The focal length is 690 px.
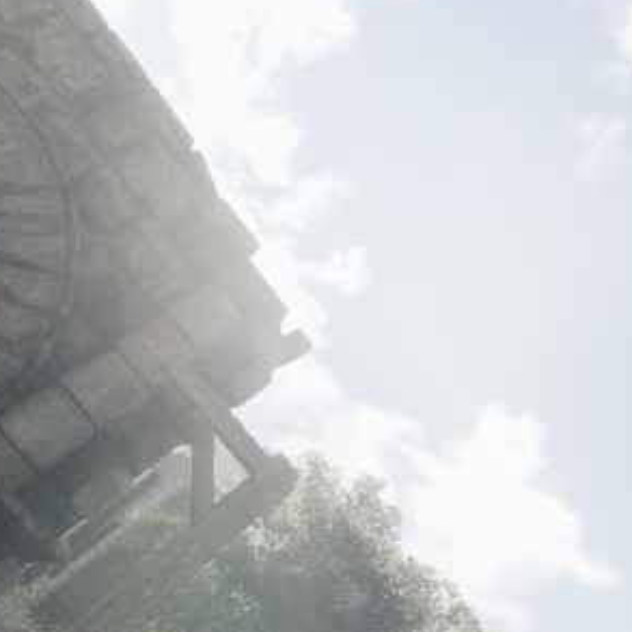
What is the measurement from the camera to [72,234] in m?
7.87

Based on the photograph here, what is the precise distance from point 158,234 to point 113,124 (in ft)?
4.12

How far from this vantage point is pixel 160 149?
8.48 metres

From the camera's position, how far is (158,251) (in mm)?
8227

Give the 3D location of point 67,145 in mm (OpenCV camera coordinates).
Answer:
(-2485, -1708, 8154)

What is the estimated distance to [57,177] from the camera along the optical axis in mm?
7964

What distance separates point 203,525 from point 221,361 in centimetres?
267

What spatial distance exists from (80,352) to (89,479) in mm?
1312

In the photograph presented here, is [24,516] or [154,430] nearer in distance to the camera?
[24,516]

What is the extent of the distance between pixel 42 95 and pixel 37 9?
0.94 metres

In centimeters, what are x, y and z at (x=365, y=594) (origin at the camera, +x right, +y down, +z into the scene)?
(106, 589, 1401)

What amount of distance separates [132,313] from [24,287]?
1.00m

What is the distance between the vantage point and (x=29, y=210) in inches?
309

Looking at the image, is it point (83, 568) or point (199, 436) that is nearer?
point (199, 436)

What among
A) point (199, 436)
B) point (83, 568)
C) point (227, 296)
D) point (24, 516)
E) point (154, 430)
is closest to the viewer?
point (199, 436)

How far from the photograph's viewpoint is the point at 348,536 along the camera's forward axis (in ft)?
51.5

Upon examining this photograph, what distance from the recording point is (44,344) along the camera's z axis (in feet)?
24.8

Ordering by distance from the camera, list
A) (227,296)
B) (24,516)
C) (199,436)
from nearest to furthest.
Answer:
(199,436), (24,516), (227,296)

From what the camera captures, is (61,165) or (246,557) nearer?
(61,165)

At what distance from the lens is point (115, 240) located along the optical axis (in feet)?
26.6

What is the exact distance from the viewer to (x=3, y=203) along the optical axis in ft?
25.5

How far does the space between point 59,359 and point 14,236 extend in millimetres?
1283

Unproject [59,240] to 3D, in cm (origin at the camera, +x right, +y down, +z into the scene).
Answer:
(-252, -70, 786)
